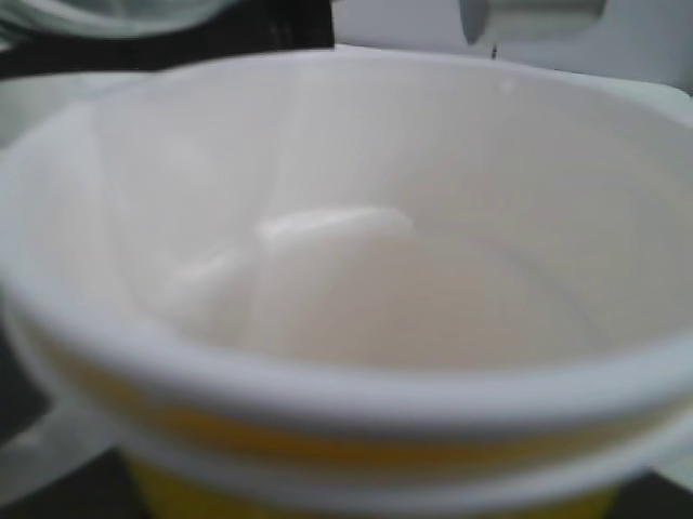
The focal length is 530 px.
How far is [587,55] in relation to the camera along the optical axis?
514 millimetres

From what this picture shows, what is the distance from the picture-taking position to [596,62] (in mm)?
514

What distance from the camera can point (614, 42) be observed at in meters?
0.498

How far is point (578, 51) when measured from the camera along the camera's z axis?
0.515 metres

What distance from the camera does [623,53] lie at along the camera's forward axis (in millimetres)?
500

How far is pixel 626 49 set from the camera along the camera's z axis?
496mm
